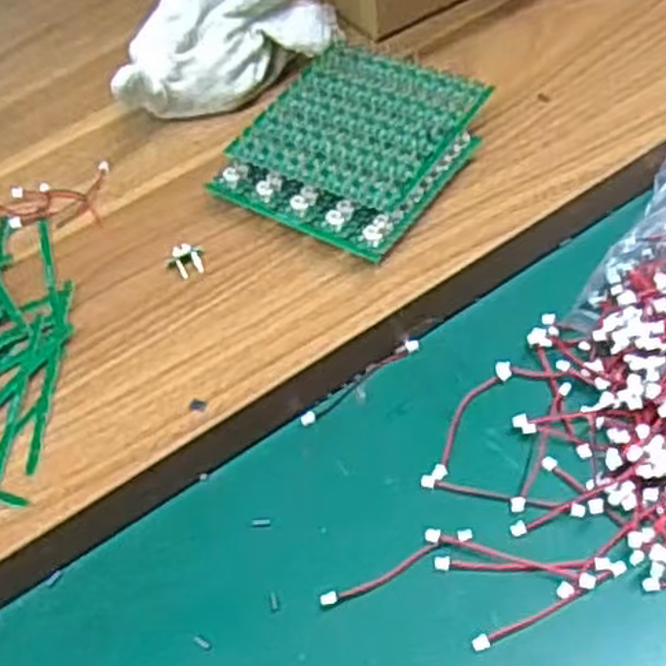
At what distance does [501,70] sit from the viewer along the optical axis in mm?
430

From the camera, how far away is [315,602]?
30.1 cm

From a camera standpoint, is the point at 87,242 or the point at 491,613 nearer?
the point at 491,613

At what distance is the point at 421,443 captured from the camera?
339 mm

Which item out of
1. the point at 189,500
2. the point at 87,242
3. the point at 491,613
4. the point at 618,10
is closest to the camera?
the point at 491,613

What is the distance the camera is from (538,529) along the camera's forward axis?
310mm

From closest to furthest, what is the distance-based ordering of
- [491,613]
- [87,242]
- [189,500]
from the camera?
1. [491,613]
2. [189,500]
3. [87,242]

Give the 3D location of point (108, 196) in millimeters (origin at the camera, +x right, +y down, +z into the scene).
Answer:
(-99, -60, 406)

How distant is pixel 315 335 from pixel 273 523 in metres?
0.073

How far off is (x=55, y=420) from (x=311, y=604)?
0.116 metres

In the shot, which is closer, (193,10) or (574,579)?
(574,579)

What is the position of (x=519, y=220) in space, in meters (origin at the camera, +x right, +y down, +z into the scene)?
(0.076, -0.045, 0.372)

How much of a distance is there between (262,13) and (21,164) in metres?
0.130

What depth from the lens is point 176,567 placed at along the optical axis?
31.7cm

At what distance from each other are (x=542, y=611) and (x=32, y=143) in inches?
12.33

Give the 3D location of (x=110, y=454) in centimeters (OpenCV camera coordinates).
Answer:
(-7.9, 4.3, 32.0)

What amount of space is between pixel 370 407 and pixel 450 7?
229 millimetres

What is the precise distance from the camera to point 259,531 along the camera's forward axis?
1.053 ft

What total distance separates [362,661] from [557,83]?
0.908 ft

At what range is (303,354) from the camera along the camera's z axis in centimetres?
33.9

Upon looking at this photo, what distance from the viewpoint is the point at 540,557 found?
1.000 ft

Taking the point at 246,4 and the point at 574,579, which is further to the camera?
the point at 246,4

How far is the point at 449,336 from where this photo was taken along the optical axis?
369mm
